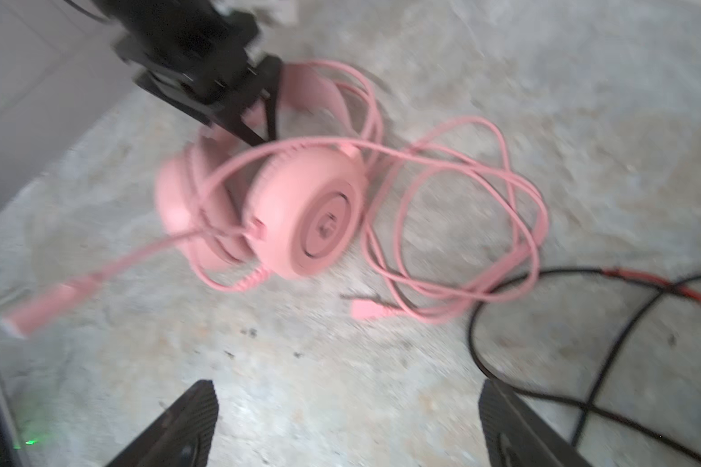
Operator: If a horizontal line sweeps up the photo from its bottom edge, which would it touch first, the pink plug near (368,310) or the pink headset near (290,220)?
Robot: the pink plug
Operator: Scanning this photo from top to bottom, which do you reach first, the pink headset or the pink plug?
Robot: the pink headset
